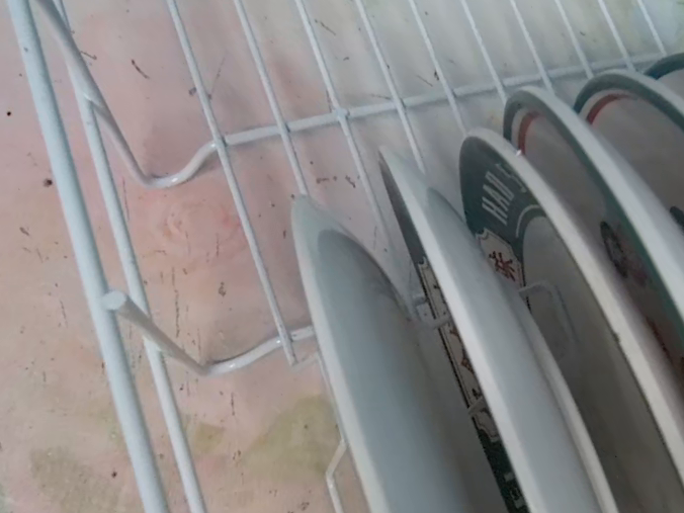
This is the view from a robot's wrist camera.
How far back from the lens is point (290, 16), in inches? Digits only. 13
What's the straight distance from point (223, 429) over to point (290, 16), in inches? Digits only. 7
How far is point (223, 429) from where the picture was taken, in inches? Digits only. 10
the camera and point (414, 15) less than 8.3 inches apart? Nope
